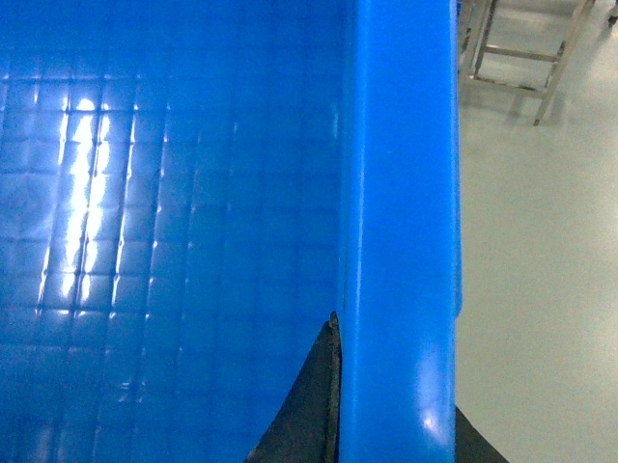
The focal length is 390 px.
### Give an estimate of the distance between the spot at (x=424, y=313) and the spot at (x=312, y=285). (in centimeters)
14.8 cm

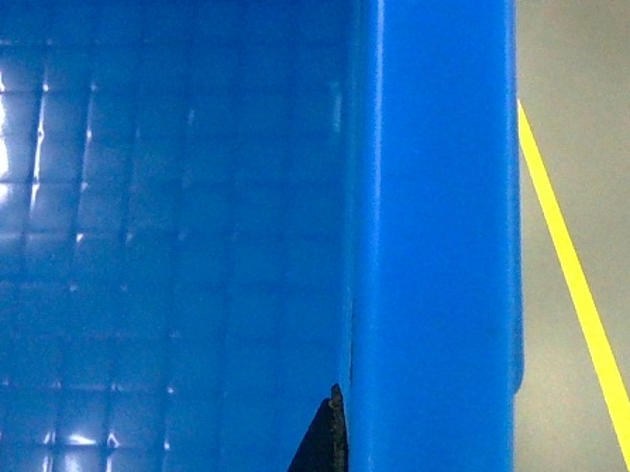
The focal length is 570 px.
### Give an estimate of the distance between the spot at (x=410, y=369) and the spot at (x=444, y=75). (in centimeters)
3.5 cm

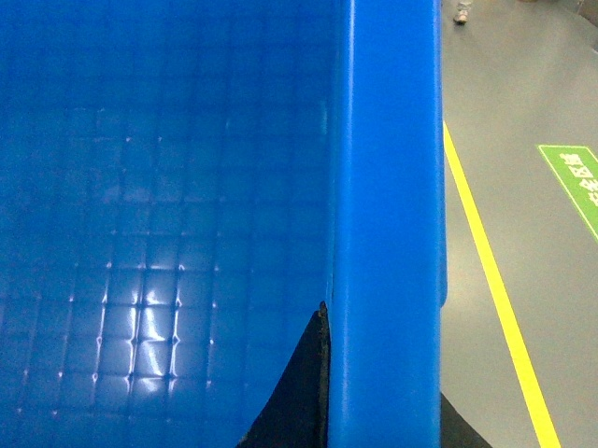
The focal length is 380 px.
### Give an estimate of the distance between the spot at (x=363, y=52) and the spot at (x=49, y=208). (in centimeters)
23.9 cm

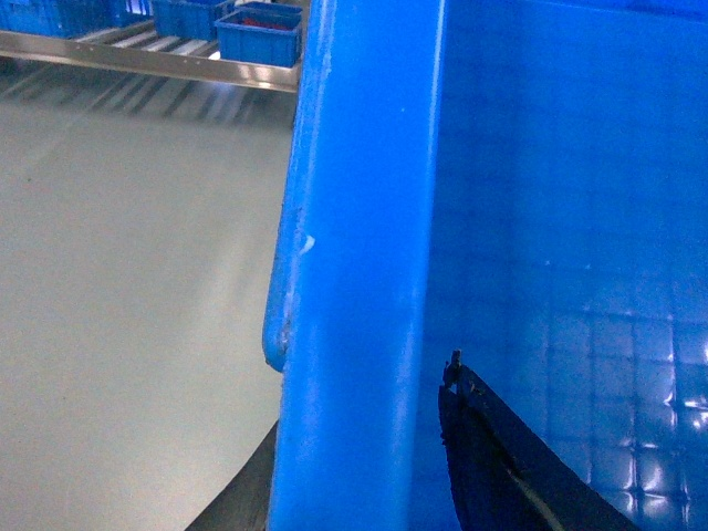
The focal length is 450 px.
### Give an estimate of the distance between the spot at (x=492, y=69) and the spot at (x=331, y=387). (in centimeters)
23.0 cm

